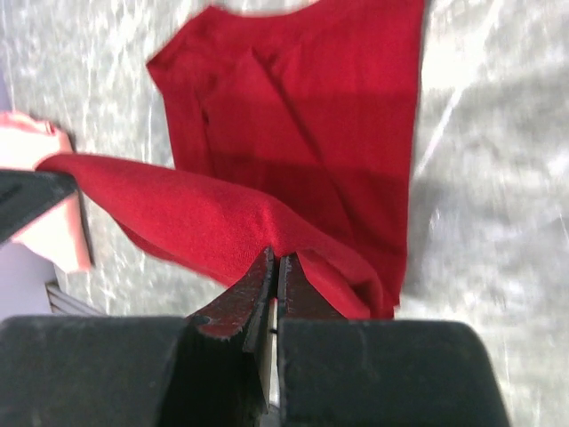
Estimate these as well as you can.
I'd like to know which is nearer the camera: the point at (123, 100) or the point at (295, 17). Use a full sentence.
Between the point at (123, 100) and the point at (295, 17), the one that comes first in depth is the point at (295, 17).
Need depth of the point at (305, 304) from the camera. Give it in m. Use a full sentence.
The depth of the point at (305, 304) is 0.086 m.
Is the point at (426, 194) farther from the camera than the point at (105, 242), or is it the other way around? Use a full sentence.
Checking the point at (426, 194) against the point at (105, 242), the farther from the camera turns out to be the point at (105, 242).
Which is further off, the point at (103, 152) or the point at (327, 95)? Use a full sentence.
Between the point at (327, 95) and the point at (103, 152), the one that lies farther from the camera is the point at (103, 152).
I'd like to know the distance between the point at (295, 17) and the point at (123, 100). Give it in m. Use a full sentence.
The point at (123, 100) lies at a distance from the point at (295, 17) of about 0.252 m.
